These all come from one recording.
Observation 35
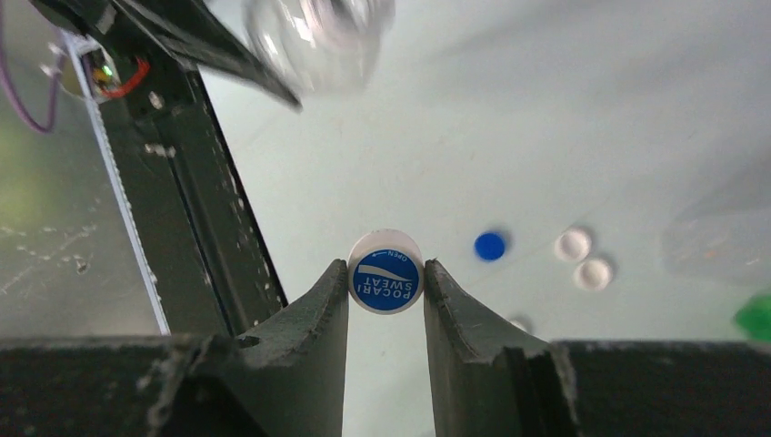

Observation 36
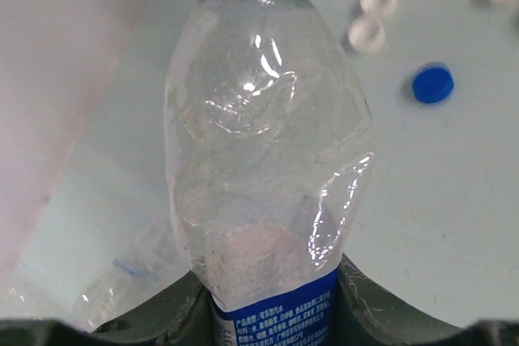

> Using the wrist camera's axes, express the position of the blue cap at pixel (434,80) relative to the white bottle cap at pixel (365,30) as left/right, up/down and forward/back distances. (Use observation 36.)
Right by 1.7 inches / down by 2.5 inches / back by 2.0 inches
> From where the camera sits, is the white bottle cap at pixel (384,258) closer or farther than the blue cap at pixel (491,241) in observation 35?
Closer
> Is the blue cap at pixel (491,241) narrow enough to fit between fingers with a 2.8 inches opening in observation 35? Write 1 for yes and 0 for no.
1
